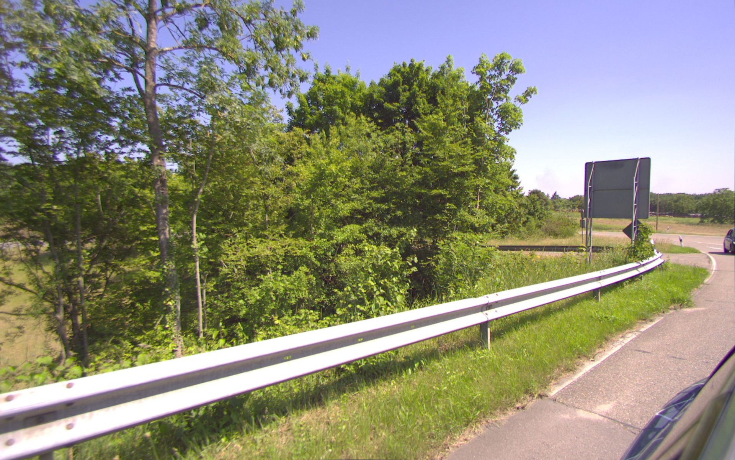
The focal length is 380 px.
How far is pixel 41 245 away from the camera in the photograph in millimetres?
8266

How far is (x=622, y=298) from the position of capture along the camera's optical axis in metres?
7.06

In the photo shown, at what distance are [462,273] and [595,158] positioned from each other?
804cm

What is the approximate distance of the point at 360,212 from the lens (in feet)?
44.6

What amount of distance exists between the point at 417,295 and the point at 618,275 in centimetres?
894

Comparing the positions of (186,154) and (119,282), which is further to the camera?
(186,154)

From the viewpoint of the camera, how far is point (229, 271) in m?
9.12

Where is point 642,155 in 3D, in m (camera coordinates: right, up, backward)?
(9.55, 2.32, -12.96)

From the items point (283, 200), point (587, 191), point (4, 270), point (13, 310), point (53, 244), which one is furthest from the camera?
point (587, 191)

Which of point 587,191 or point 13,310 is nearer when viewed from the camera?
point 13,310

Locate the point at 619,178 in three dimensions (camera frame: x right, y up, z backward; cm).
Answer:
(914, 162, -1350)

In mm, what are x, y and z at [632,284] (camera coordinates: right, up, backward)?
(6304, -1313, -8883)

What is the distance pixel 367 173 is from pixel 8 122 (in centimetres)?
892

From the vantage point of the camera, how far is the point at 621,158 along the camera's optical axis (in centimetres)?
1342

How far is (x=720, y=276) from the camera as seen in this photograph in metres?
11.9

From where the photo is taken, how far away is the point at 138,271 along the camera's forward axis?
7361mm

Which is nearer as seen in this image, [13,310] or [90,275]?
[13,310]

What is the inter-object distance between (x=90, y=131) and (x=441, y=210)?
10.5 meters

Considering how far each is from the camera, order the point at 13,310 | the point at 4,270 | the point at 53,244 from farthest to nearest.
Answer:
the point at 4,270 → the point at 53,244 → the point at 13,310

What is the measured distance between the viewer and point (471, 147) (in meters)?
13.1

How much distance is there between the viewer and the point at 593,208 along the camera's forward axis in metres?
14.0

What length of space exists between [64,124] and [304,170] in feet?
16.7

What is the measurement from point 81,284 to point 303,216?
5438 millimetres
